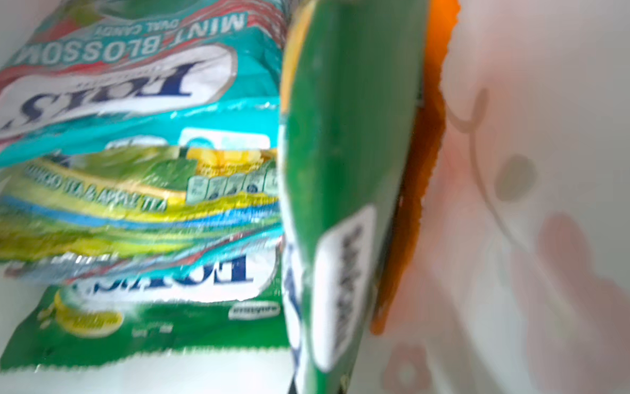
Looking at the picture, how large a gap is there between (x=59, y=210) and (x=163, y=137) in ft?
0.178

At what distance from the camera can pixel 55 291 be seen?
0.176m

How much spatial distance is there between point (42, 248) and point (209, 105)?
87mm

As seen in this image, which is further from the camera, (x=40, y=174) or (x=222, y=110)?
(x=40, y=174)

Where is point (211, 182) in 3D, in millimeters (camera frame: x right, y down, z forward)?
(-43, -6, 147)

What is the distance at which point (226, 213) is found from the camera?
0.145 meters

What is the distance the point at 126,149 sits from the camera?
0.150 m

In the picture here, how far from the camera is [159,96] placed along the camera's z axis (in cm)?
12.7

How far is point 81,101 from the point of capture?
0.131 m

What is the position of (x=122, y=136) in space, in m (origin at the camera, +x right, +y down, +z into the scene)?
(-0.072, -0.021, 0.133)

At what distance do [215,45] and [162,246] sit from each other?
7.9 centimetres

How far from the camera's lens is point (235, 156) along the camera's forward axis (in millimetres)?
149

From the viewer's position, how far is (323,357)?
69 mm

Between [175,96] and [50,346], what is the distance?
0.121 meters

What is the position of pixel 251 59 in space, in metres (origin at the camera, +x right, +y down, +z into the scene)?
(-0.024, -0.049, 0.133)

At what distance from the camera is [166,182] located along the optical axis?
147 millimetres

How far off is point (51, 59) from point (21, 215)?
0.199 feet

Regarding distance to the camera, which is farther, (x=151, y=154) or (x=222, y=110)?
(x=151, y=154)

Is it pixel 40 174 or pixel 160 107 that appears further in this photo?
pixel 40 174

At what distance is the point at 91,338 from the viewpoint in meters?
0.165

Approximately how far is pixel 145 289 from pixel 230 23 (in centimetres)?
12.0
